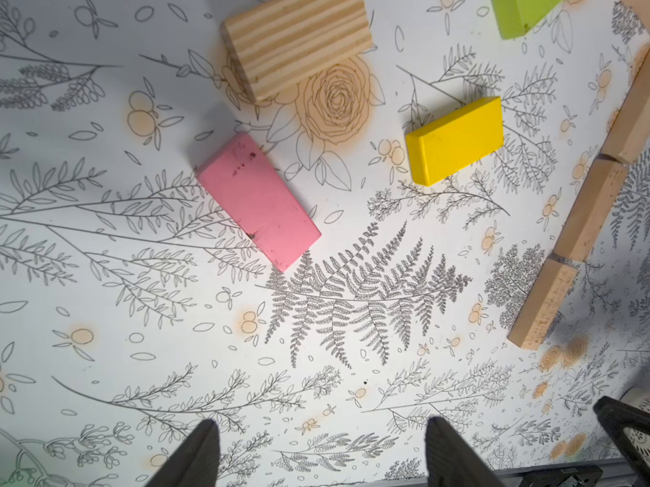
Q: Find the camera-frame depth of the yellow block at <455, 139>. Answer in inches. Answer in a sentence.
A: From where the picture was taken, the yellow block at <455, 139> is about 7.2 inches away.
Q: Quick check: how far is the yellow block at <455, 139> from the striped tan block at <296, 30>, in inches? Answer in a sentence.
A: The yellow block at <455, 139> and the striped tan block at <296, 30> are 4.0 inches apart.
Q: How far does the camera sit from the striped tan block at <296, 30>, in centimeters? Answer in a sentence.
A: The distance between the lens and the striped tan block at <296, 30> is 13.2 centimeters.
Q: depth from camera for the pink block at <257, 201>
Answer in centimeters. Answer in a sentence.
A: The pink block at <257, 201> is at a depth of 14.8 centimeters.
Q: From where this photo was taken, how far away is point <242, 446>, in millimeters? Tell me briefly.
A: Point <242, 446> lies at roughly 208 millimeters from the camera.
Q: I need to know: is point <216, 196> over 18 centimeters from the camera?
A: no
